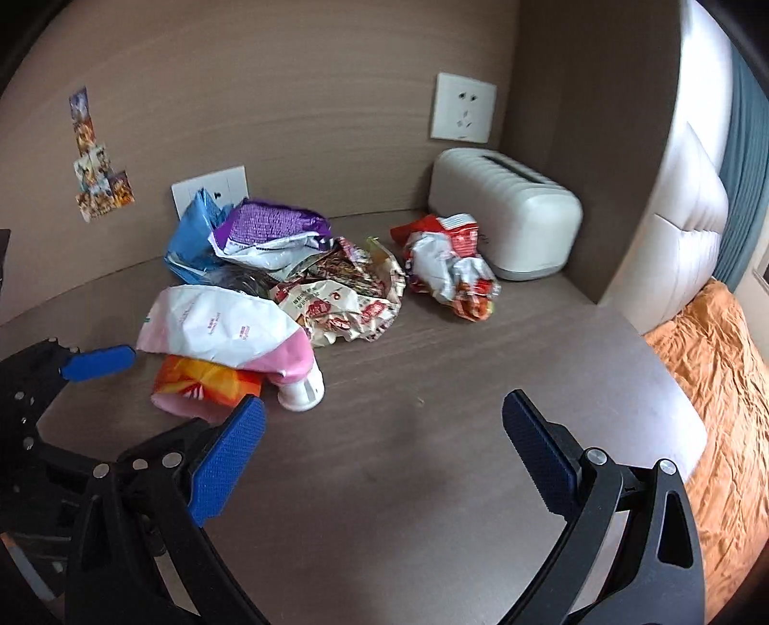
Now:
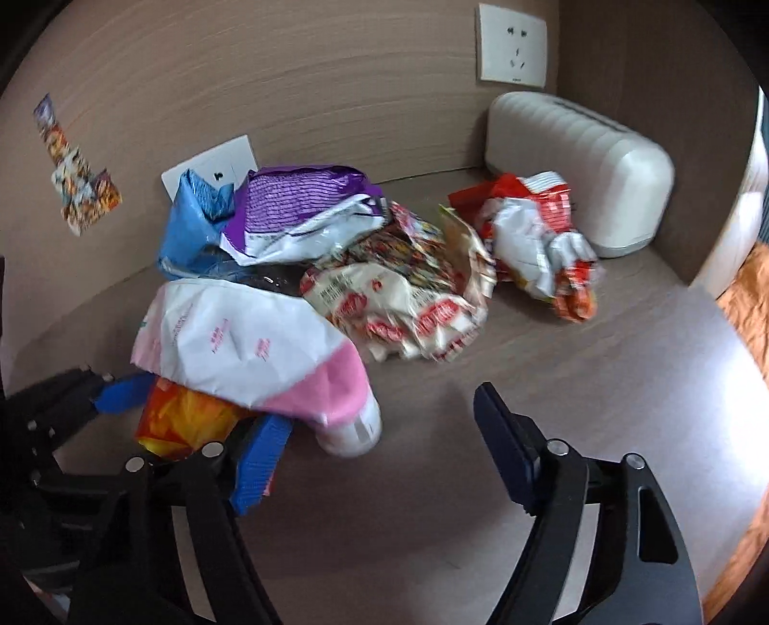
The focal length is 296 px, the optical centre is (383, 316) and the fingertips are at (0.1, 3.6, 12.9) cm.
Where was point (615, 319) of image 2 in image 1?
[515, 323]
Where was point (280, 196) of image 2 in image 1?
[260, 221]
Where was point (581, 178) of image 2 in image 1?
[494, 218]
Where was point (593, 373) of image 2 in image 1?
[485, 358]
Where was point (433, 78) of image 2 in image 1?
[392, 135]
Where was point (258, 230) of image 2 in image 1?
[237, 239]
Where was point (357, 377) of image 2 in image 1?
[306, 350]
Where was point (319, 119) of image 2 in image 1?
[300, 161]
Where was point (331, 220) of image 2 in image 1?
[287, 245]
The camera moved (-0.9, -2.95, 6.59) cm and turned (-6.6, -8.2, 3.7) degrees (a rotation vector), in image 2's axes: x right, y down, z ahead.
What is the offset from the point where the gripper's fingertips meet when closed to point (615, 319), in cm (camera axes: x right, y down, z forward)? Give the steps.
Match in image 1: (515, 323)
Lens distortion: too large to triangulate
Estimated depth ~ 14.7 cm
Right of the camera ~ 15.0 cm
Down from the camera ~ 0.2 cm
From the fingertips = (right, down, depth) - fingertips = (15.0, 0.2, 14.7) - (0.1, 3.6, 12.9) = (14.9, -3.4, 1.8) cm
Would the fingertips close on that exact spot? no
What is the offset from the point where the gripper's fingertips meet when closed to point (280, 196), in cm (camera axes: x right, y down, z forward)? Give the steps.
Match in image 1: (260, 221)
Lens distortion: too large to triangulate
Estimated depth ~ 13.8 cm
Right of the camera ~ -5.3 cm
Down from the camera ~ -6.2 cm
From the fingertips = (right, down, depth) - fingertips = (-5.3, -6.2, 13.8) - (0.1, 3.6, 12.9) = (-5.4, -9.8, 0.9) cm
Would the fingertips close on that exact spot? no
